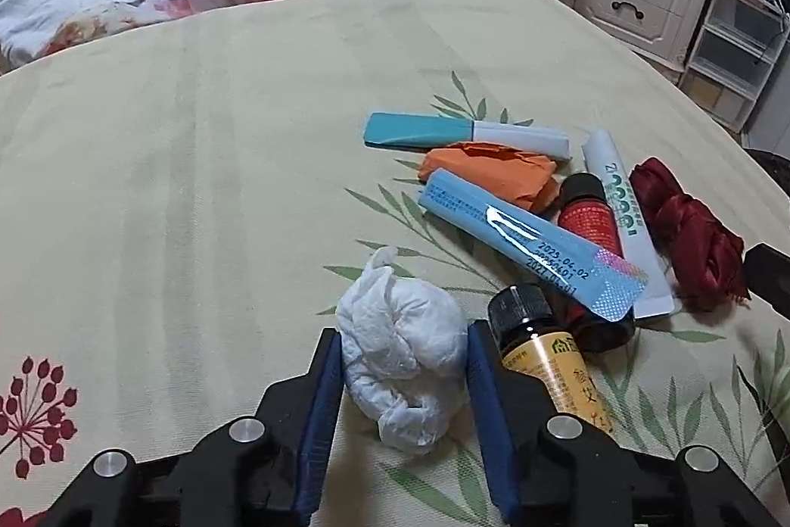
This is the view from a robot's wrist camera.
Which way do you tap the yellow-labelled bottle at x=549, y=353, right or left in this view, to close the gap between it and the white crumpled tissue at x=401, y=362? Answer: Left.
If this shot were printed on clear film and looked at from the back, would the yellow-labelled bottle at x=549, y=353 appear on the left or right of the white crumpled tissue at x=401, y=362? Answer: Left.
If this image were a map with north pointing up, which of the blue tube at x=534, y=244 or the yellow-labelled bottle at x=549, y=353 would lie further north? Answer: The blue tube.
Sorting by position in the frame with the lowest in the image listed first, which of the white crumpled tissue at x=401, y=362 or the blue tube at x=534, y=244 comes first? Answer: The white crumpled tissue.
